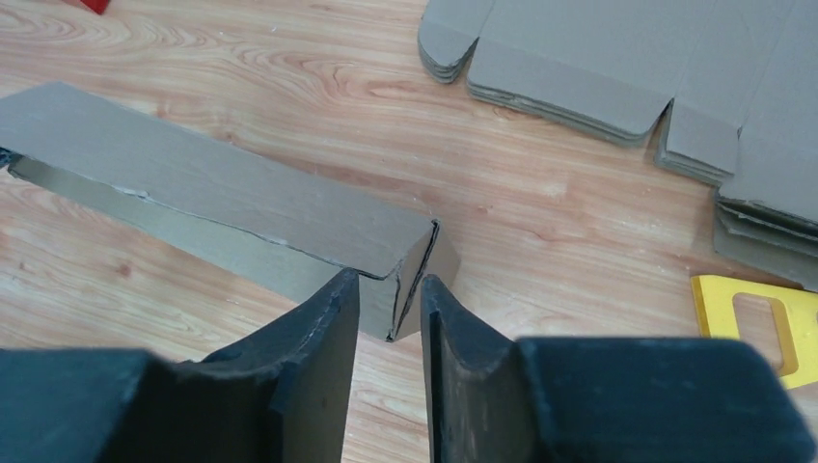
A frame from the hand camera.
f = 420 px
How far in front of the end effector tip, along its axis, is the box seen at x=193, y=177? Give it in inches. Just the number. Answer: 2.6
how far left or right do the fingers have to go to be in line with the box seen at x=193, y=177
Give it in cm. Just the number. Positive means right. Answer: -9.7
